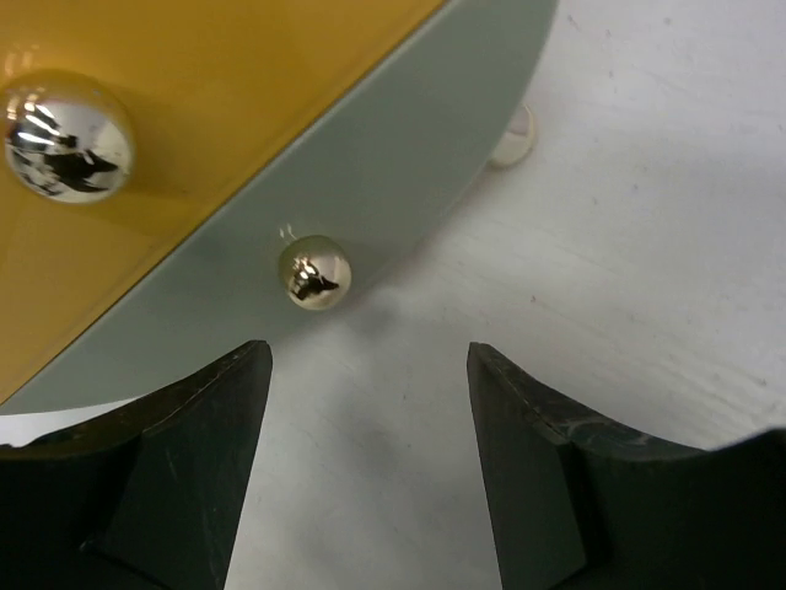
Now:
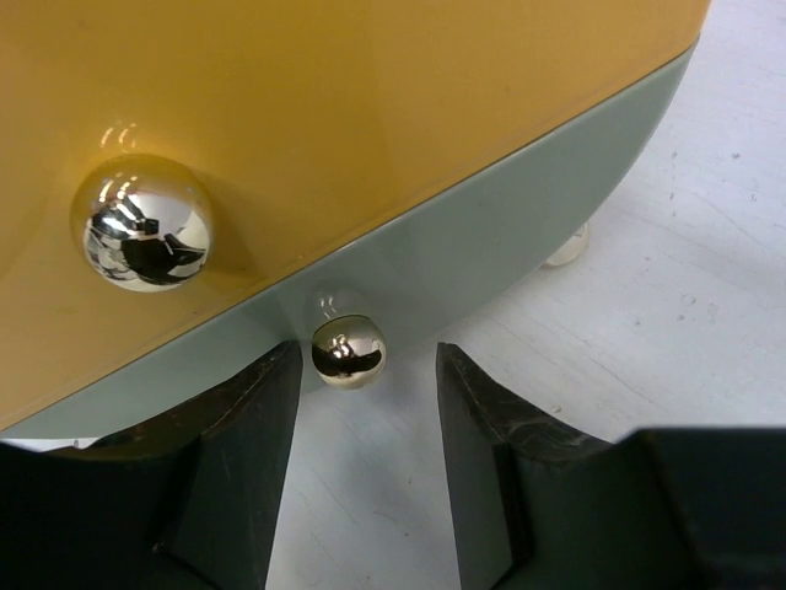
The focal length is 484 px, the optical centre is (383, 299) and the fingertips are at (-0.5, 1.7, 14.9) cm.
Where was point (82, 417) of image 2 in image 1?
[68, 386]
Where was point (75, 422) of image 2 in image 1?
[62, 392]
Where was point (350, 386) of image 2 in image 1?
[318, 303]
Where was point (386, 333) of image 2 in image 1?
[347, 252]
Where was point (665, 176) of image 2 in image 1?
[600, 54]
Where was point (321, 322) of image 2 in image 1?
[283, 247]
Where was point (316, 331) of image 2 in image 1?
[279, 256]
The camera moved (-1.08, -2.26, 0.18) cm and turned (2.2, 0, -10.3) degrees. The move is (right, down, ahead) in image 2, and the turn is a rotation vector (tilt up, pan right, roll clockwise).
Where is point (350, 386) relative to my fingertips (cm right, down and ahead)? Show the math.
Match in image 1: (318, 303)
Lens distortion: small
Corrected for the turn = (318, 303) rotated by (-2.2, 0, 10.3) degrees = (317, 310)
Disparity in y = 310 - 386 = -76 px
Pixels from centre = 310 - 299 = 11 px
Depth = (focal length * move down - pixels from centre * move ahead) / disparity = (484 * (-2.26) - 11 * 0.18) / (-76) = (-1093.84 - 1.98) / (-76) = -1095.82 / (-76) = 14.4 cm
Right of the camera = (x - centre x) * depth / focal length = (350 - 383) * 14.4 / 484 = -1.0 cm
Down from the camera = (y - centre y) * depth / focal length = (386 - 299) * 14.4 / 484 = 2.6 cm
From the fingertips = (right, down, depth) - fingertips = (-1.0, 2.6, 14.4) - (-0.5, 1.7, 14.9) = (-0.5, 0.9, -0.5) cm
Between the fingers? yes
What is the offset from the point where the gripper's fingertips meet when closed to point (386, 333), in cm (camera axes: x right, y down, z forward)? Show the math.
Match in image 1: (347, 252)
Lens distortion: small
Corrected for the turn = (347, 252) rotated by (-2.2, 0, 10.3) degrees = (354, 265)
Disparity in y = 265 - 333 = -68 px
Pixels from centre = 265 - 299 = -34 px
Depth = (focal length * move down - pixels from centre * move ahead) / disparity = (484 * (-2.26) - (-34) * 0.18) / (-68) = (-1093.84 - (-6.12)) / (-68) = -1087.72 / (-68) = 16.0 cm
Right of the camera = (x - centre x) * depth / focal length = (386 - 383) * 16.0 / 484 = 0.1 cm
Down from the camera = (y - centre y) * depth / focal length = (333 - 299) * 16.0 / 484 = 1.1 cm
From the fingertips = (right, down, depth) - fingertips = (0.1, 1.1, 16.0) - (-0.5, 1.7, 14.9) = (0.6, -0.6, 1.1) cm
Between the fingers? maybe
